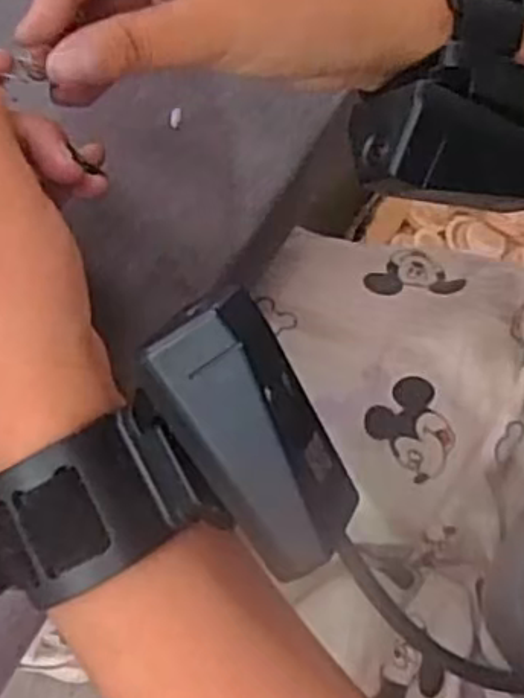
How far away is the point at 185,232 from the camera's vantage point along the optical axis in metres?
0.324

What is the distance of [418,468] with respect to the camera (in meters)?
0.407

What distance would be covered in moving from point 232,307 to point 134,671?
9.2cm

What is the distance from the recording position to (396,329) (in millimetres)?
418

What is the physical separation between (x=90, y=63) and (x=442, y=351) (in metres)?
0.222

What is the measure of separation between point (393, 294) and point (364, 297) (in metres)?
0.015

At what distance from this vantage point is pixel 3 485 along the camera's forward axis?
0.754ft

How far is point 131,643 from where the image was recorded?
0.752 feet

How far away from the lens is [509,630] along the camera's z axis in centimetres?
34.2

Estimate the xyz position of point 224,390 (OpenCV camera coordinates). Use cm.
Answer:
(-1.0, 1.0, 22.6)

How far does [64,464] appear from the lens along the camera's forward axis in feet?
0.746

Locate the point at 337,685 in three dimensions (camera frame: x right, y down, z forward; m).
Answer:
(0.017, 0.083, 0.246)

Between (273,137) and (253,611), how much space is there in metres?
0.186

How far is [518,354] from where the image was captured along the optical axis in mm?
417

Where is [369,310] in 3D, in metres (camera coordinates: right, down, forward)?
(0.049, -0.020, 0.422)

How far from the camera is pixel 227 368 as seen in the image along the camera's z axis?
22.4cm
